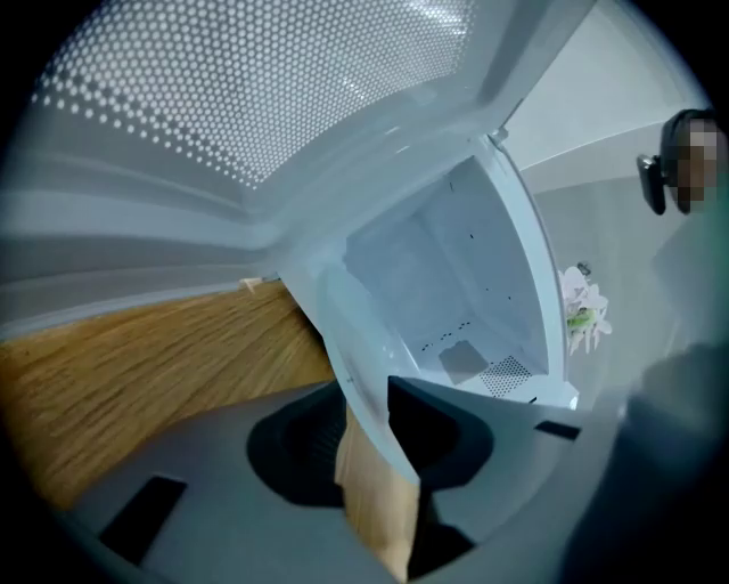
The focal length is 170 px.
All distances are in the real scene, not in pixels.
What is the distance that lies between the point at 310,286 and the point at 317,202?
0.07 m

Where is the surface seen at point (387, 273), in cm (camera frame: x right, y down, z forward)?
(4.8, -4.4, 37.4)

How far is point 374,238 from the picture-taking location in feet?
1.15

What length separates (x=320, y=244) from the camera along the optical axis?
0.13 meters

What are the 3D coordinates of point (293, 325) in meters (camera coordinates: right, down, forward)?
(-0.067, 0.030, 0.151)

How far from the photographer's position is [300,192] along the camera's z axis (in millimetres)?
76

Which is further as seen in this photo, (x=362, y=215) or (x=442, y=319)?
(x=442, y=319)

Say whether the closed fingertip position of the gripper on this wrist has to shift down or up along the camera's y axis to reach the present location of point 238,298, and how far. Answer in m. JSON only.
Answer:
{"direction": "up", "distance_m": 0.049}

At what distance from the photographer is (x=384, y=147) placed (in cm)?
7.3

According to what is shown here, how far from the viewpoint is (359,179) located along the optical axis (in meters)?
0.09

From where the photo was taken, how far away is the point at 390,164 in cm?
8.7

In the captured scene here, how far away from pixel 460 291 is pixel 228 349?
0.41m

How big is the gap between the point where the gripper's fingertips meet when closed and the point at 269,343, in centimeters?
8.2

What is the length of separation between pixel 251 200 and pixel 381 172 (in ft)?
0.24

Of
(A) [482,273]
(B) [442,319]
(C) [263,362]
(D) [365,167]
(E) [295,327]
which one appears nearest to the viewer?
(D) [365,167]

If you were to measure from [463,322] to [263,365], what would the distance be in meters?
0.40

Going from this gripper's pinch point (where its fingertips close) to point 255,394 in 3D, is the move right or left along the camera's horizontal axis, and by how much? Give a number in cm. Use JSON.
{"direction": "left", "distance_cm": 7.4}

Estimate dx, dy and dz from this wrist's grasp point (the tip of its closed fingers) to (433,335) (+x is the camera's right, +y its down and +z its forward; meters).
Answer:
(0.155, 0.051, 0.284)

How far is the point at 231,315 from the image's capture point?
99 mm

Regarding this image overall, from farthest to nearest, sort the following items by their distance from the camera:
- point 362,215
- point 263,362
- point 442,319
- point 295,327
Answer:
point 442,319 > point 295,327 > point 362,215 > point 263,362

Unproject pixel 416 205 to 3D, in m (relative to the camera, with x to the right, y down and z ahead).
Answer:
(0.088, -0.153, 0.277)

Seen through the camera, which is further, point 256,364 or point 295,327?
point 295,327

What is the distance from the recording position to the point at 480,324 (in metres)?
0.33

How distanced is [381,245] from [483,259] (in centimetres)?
20.3

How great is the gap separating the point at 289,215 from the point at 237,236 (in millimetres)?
29

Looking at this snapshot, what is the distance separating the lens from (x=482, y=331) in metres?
0.31

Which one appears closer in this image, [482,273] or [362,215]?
[362,215]
